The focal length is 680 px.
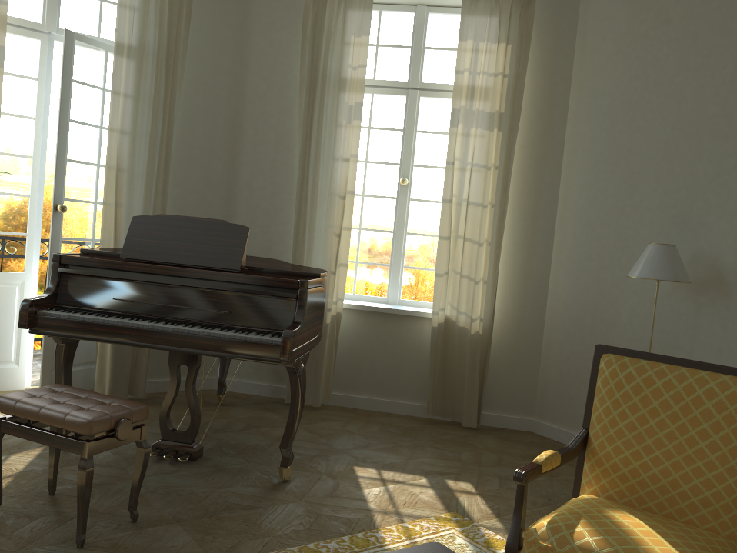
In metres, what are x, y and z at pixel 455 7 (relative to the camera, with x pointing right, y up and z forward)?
(0.73, 2.26, 5.71)

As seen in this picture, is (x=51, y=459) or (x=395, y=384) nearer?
(x=51, y=459)

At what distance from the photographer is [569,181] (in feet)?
17.2

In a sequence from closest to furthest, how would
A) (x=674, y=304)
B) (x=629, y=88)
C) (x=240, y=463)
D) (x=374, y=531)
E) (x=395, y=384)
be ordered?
(x=374, y=531) → (x=240, y=463) → (x=674, y=304) → (x=629, y=88) → (x=395, y=384)

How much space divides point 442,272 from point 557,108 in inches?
61.5

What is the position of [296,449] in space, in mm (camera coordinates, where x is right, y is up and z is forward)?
(-467, -1126, 4441)

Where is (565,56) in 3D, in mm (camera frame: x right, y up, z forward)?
(1525, 1706, 5279)

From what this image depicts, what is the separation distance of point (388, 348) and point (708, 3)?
11.0ft

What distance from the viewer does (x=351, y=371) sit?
5650mm

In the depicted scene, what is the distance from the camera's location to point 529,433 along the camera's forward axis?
537cm

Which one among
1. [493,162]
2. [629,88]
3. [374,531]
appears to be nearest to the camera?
[374,531]

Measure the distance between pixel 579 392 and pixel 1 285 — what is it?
4.39m

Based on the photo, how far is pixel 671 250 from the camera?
165 inches

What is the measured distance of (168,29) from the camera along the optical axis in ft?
17.0

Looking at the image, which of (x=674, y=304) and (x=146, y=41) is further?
(x=146, y=41)

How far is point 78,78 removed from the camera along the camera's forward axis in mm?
5036

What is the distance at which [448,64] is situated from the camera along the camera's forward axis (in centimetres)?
573

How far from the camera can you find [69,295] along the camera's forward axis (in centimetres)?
388

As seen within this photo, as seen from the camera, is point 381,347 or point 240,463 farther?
point 381,347

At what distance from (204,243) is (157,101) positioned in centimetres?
183

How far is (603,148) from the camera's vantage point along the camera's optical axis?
16.5 ft

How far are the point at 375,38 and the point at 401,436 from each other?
10.9 ft

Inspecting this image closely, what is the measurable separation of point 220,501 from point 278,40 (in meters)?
3.76
